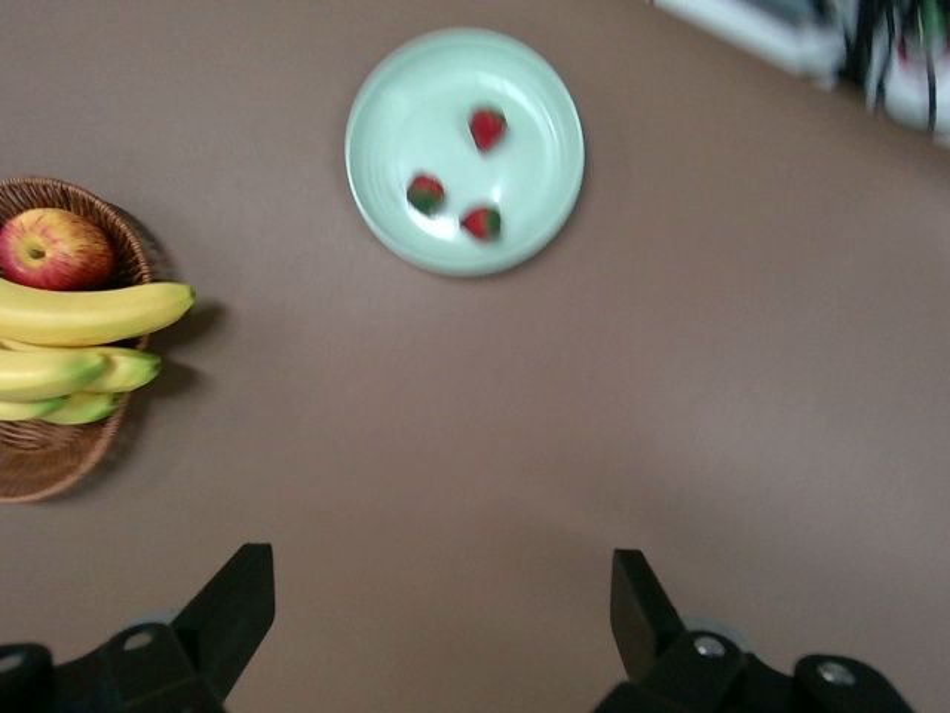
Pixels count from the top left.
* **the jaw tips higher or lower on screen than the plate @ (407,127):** Lower.
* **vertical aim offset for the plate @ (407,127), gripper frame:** Up by 0.237 metres.
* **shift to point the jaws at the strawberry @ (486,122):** Right by 0.015 metres, up by 0.232 metres.
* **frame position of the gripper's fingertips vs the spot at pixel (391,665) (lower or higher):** Higher.
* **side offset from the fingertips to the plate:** Left by 0.053 metres.
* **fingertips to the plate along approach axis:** 0.356 metres.
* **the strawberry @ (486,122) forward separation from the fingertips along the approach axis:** 0.330 metres.
